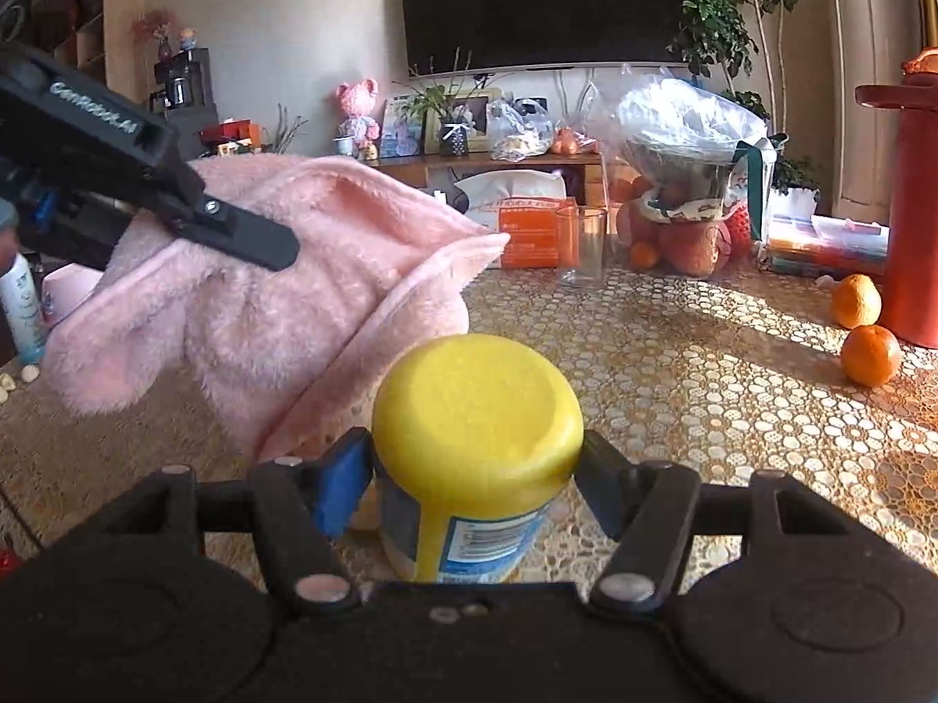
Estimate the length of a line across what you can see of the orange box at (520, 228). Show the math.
Physical span ≈ 8.0 cm
Opposite edges: (520, 197), (520, 267)
Apparent span = 267 - 197 = 70 px
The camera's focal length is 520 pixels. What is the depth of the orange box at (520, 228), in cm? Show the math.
Depth = focal length · physical span / apparent span = 520 · 8.0 / 70 = 59.4 cm
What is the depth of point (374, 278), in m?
0.194
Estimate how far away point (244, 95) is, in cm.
240.1
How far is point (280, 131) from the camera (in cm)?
240.1
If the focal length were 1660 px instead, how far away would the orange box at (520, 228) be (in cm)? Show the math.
Depth = focal length · physical span / apparent span = 1660 · 8.0 / 70 = 189.7 cm
